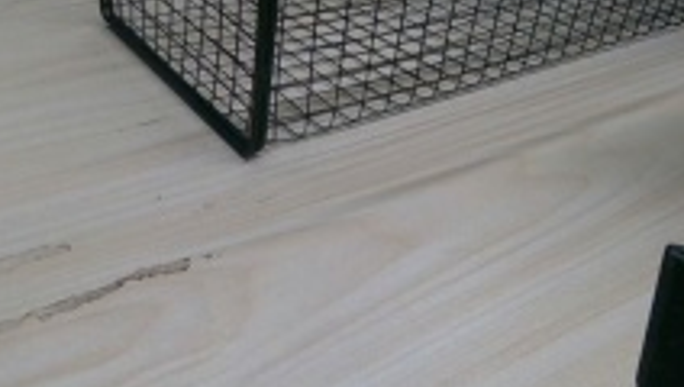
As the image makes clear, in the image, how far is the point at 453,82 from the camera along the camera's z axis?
1.053 feet

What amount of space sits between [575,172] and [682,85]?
10.3 cm

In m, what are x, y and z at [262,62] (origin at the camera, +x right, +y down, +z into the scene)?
(-0.027, -0.043, 0.233)

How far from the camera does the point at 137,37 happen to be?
1.044 feet

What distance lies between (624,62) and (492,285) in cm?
18.6

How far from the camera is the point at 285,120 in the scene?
278 mm

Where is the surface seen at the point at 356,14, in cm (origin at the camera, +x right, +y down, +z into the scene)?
(0.6, -9.2, 37.1)

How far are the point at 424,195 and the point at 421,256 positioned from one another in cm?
3.3

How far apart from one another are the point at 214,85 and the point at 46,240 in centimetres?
11.5

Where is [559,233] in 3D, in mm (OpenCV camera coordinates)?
(69, 13, 238)

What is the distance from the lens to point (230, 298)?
19.7 centimetres

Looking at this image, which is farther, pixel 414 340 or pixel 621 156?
pixel 621 156

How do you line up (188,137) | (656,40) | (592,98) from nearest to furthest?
(188,137) < (592,98) < (656,40)

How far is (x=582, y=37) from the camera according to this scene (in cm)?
37.3

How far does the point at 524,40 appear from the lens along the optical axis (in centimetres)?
36.4

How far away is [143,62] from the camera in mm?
309

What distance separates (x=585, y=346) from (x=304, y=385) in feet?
0.256

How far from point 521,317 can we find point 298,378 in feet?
0.223

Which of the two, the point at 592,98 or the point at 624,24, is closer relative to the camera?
the point at 592,98

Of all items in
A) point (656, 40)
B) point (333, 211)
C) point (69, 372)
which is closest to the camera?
point (69, 372)

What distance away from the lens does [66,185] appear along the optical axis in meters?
0.231

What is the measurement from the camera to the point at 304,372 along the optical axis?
17.8 cm
